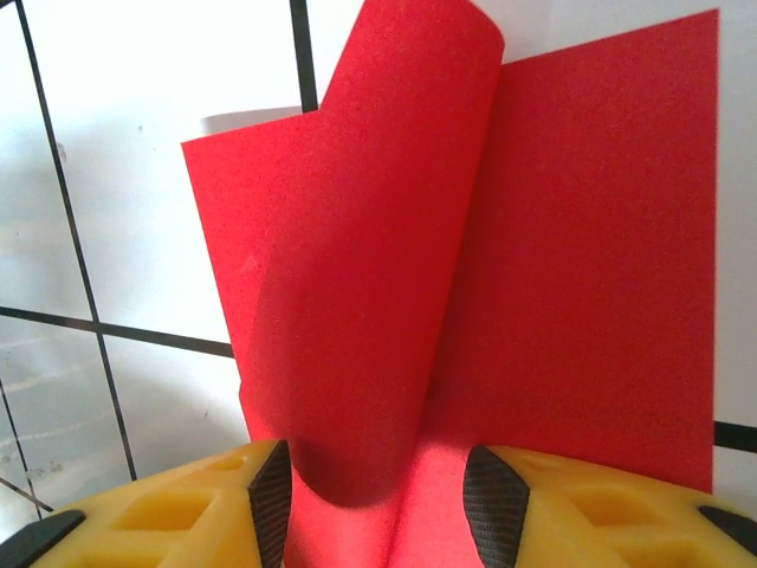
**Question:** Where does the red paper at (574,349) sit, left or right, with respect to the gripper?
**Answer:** Right

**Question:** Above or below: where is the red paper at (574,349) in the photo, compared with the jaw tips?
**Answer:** Above

